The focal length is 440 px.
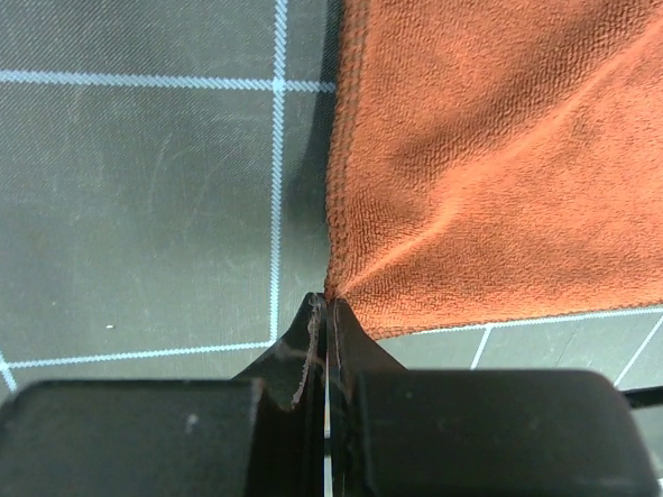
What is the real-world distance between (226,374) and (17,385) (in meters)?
0.082

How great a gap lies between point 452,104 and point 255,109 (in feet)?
0.204

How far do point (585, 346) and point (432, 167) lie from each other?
16.1cm

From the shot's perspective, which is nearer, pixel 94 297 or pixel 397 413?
pixel 397 413

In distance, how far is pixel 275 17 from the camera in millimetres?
120

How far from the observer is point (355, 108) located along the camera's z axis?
0.136 m

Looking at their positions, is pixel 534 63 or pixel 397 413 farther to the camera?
pixel 534 63

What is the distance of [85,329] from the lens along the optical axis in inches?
6.59

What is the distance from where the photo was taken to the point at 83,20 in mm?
112

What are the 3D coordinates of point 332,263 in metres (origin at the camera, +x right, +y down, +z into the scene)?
(0.000, 0.005, 0.155)

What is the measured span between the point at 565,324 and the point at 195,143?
0.198m

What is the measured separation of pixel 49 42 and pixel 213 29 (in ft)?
0.136

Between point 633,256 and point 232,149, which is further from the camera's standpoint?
point 633,256

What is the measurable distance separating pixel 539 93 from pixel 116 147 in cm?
13.3

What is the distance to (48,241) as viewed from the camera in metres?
0.144

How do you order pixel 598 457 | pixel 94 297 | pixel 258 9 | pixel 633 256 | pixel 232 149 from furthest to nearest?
pixel 633 256, pixel 94 297, pixel 232 149, pixel 258 9, pixel 598 457

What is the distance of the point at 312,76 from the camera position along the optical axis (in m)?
0.131

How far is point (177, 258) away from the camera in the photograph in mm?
158

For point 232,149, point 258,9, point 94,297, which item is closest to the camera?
point 258,9

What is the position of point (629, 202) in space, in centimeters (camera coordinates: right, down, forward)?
(12.1, -1.9, 17.6)

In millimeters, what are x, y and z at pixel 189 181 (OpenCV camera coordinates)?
(-46, -22, 142)

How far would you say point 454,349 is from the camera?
0.712ft

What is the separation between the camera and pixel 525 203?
0.166 metres
